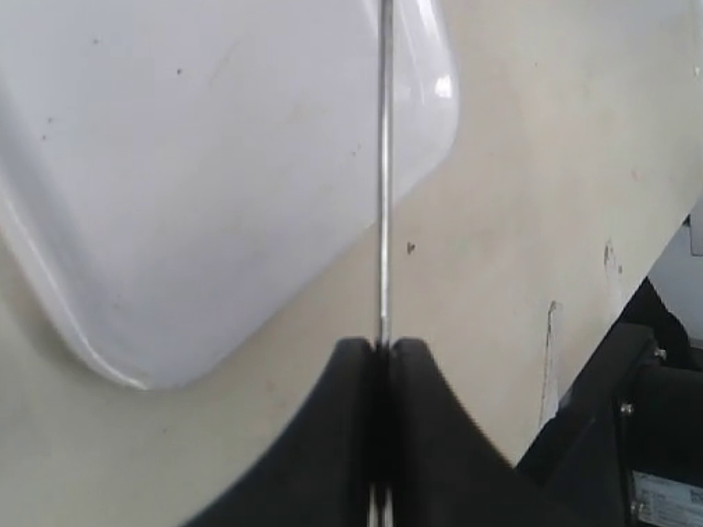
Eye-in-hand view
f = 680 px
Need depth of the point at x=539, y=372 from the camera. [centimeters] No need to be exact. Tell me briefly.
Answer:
Approximately 39 centimetres.
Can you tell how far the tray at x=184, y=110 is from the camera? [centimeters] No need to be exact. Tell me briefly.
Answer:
Looks like 19 centimetres.
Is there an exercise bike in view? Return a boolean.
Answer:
false
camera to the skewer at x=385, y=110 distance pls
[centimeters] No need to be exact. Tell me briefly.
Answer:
Estimated at 26 centimetres.
